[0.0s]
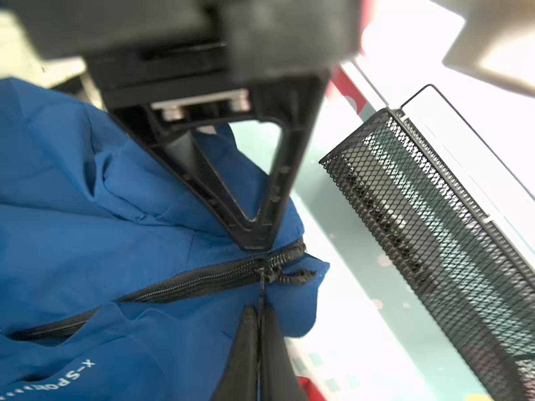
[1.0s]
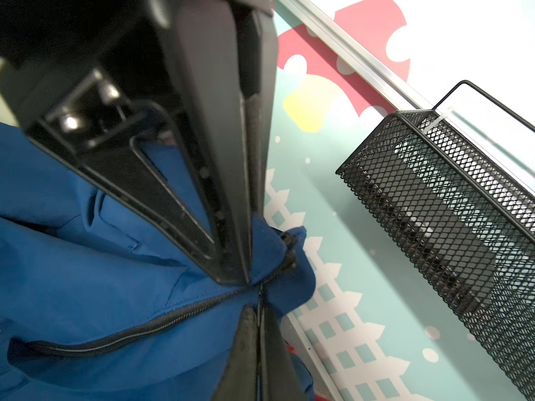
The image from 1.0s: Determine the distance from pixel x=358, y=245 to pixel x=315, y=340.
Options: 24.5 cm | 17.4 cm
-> 24.5 cm
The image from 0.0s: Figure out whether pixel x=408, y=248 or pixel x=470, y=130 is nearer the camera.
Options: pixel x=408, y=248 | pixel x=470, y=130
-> pixel x=408, y=248
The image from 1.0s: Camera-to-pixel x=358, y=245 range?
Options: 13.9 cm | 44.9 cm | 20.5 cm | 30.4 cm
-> 44.9 cm
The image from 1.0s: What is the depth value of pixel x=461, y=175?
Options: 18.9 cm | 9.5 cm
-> 18.9 cm
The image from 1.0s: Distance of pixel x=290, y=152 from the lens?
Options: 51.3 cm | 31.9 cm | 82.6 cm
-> 51.3 cm
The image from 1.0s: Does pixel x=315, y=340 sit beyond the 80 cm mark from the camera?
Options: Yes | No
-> No
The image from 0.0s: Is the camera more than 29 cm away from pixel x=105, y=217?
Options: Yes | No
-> No
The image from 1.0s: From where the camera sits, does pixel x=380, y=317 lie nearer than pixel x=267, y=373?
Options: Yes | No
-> No
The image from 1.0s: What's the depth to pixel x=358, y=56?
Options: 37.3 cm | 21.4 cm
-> 37.3 cm
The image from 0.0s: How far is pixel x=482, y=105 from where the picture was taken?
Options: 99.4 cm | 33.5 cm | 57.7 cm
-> 33.5 cm
